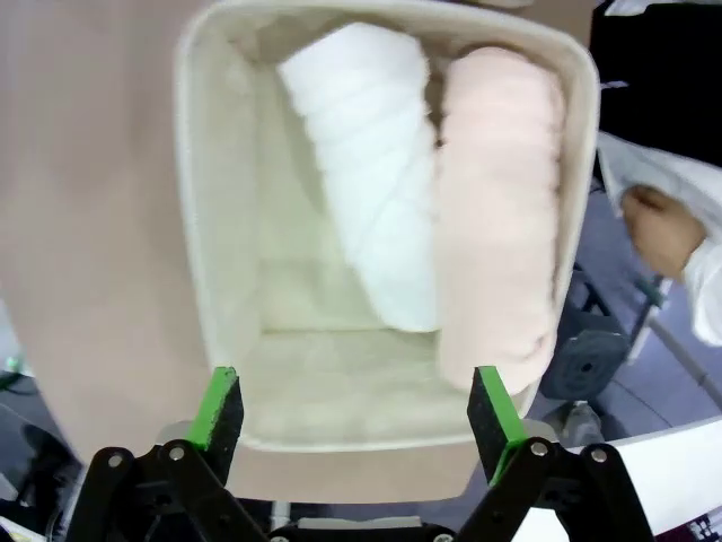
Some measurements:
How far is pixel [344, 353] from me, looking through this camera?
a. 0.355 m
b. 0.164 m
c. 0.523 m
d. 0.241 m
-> a. 0.355 m
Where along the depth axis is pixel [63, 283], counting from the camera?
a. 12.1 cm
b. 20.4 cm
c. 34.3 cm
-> c. 34.3 cm
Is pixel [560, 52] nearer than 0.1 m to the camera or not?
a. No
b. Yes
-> a. No
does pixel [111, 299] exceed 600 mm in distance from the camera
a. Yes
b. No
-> b. No
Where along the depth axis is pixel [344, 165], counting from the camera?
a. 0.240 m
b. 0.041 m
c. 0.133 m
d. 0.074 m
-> a. 0.240 m
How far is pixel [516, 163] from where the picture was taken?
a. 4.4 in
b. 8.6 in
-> b. 8.6 in
